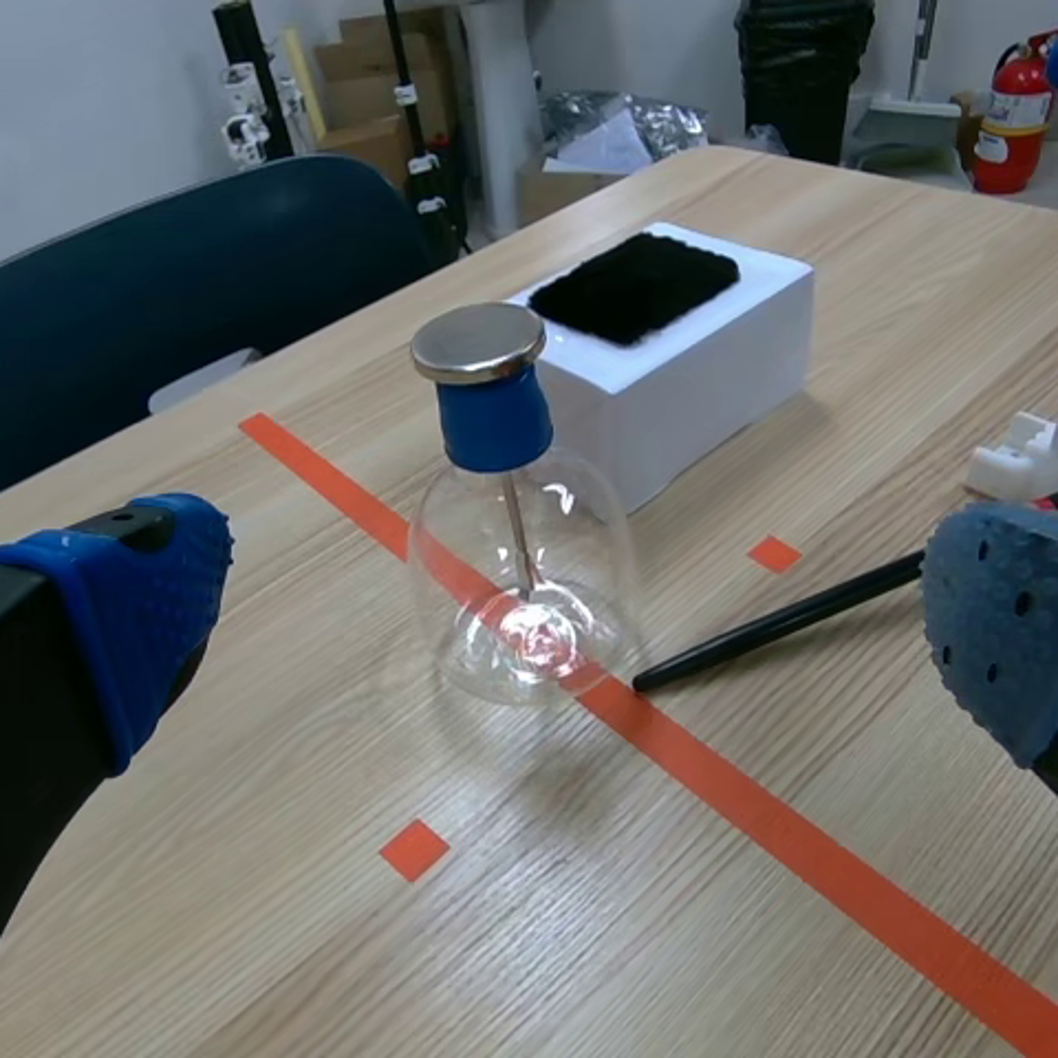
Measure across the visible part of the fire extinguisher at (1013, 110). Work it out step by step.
Actual span ≈ 15.6 cm
Endpoints: (990, 105), (1048, 118)
Span in pixels = √((1048 - 990)² + (118 - 105)²) = 59 px
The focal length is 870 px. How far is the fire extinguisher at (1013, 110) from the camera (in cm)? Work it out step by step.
Depth = focal length × actual span / span in pixels = 870 × 15.6 / 59 = 230.0 cm
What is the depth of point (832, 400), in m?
0.500
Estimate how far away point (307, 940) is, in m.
0.307
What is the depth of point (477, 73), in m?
2.219
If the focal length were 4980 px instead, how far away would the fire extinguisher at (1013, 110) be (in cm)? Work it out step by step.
Depth = focal length × actual span / span in pixels = 4980 × 15.6 / 59 = 1316.7 cm
